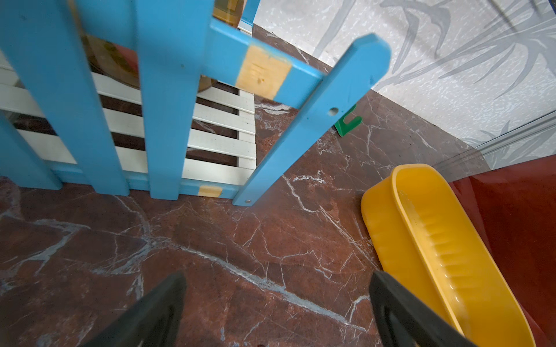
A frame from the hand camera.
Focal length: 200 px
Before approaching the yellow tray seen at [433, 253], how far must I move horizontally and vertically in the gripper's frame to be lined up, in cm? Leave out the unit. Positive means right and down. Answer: 25, 16
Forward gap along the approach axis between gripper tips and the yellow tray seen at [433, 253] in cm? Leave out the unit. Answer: 16
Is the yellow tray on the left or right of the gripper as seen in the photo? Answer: right
